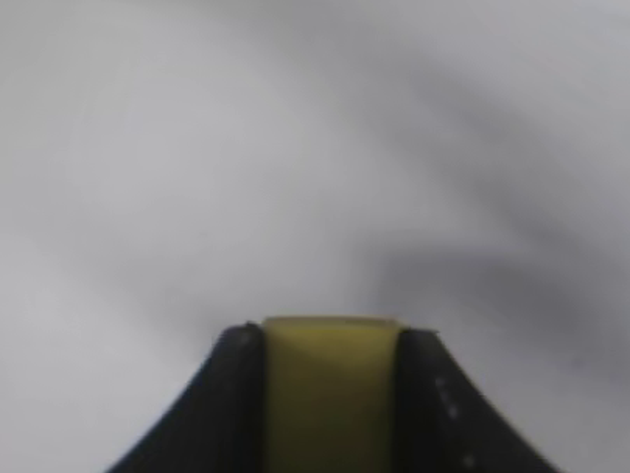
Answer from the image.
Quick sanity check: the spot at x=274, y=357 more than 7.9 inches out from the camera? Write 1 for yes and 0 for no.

0

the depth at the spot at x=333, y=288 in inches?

roughly 7.9 inches

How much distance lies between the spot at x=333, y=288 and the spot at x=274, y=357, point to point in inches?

roughly 3.4 inches

